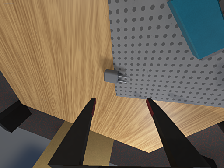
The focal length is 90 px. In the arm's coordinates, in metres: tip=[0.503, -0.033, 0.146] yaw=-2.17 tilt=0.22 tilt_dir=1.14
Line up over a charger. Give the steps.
Charger: at (113, 76)
Spot straight below the gripper: (126, 72)
Gap right in the picture ≈ -0.027 m
Gap up in the picture ≈ -0.005 m
Picture right, in the arm's axes = (cos(yaw), sin(yaw)) = (cos(-2.17), sin(-2.17)) = (-0.564, -0.826)
Picture up, in the arm's axes = (-sin(yaw), cos(yaw)) = (0.826, -0.564)
Move = gap right × picture right + gap up × picture up = -0.027 × (-0.564, -0.826) + (-0.005) × (0.826, -0.564) = (0.011, 0.025) m
Goal = tip + move = (0.503, -0.033) + (0.011, 0.025) = (0.514, -0.008) m
Length of the move = √(0.011² + 0.025²) = 0.027 m
Lined up to begin with (within 0.02 m)? 0.027 ≥ 0.02, so no
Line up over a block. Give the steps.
Block: at (200, 25)
Spot straight below the gripper: (126, 72)
Gap right in the picture ≈ 0.081 m
Gap up in the picture ≈ 0.087 m
Picture right, in the arm's axes = (cos(yaw), sin(yaw)) = (cos(-2.17), sin(-2.17)) = (-0.564, -0.826)
Picture up, in the arm's axes = (-sin(yaw), cos(yaw)) = (0.826, -0.564)
Move = gap right × picture right + gap up × picture up = 0.081 × (-0.564, -0.826) + 0.087 × (0.826, -0.564) = (0.026, -0.116) m
Goal = tip + move = (0.503, -0.033) + (0.026, -0.116) = (0.529, -0.149) m
Length of the move = √(0.026² + (-0.116)²) = 0.119 m
Lined up to begin with (within 0.02 m)? 0.119 ≥ 0.02, so no
